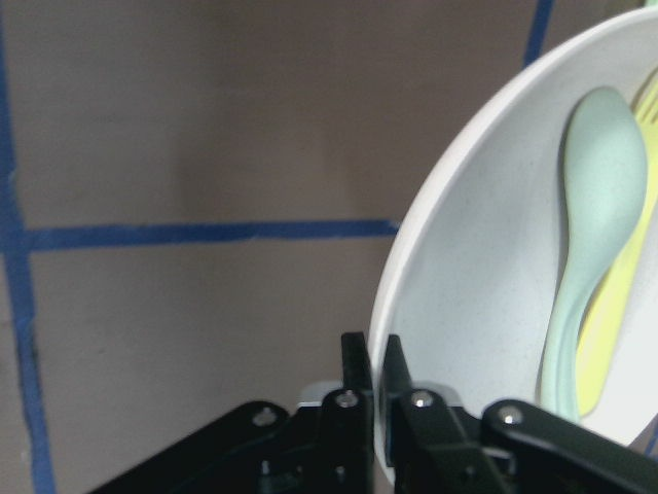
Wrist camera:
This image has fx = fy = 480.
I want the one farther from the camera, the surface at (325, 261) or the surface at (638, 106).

The surface at (325, 261) is further.

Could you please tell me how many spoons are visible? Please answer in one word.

One

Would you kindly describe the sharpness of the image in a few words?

Slightly soft and blurry

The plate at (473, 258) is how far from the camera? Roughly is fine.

The plate at (473, 258) sits about 178 millimetres away.

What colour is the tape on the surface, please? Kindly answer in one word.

Blue

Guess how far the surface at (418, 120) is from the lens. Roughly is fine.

Looks like 245 millimetres.

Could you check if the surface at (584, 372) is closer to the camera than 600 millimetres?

Yes

